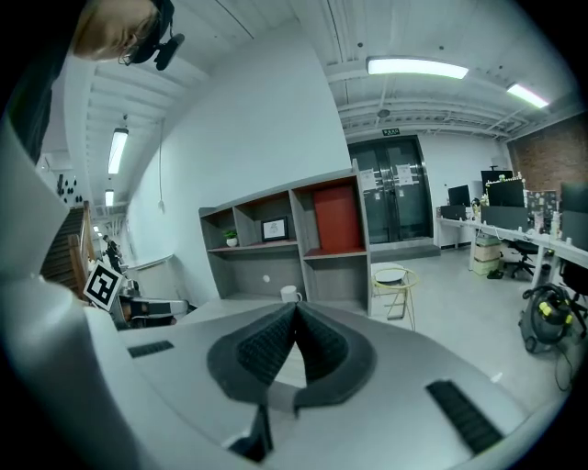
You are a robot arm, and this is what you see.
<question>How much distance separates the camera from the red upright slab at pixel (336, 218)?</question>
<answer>About 57.3cm</answer>
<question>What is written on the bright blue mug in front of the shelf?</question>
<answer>The mug in front of the shelf is white, not bright blue, and no writing can be made out on it.</answer>
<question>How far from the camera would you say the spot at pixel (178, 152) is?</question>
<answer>About 101.1cm</answer>
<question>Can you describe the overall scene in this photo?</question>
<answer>A wide-angle view looks past a gripper's dark jaws toward a grey shelf unit standing against a white wall. The shelf holds a small plant, a framed picture and a red panel, with a white mug in front. To the right is an office area with desks, monitors and a dark double door, lit by long ceiling lights.</answer>
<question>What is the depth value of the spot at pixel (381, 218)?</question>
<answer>About 288.7cm</answer>
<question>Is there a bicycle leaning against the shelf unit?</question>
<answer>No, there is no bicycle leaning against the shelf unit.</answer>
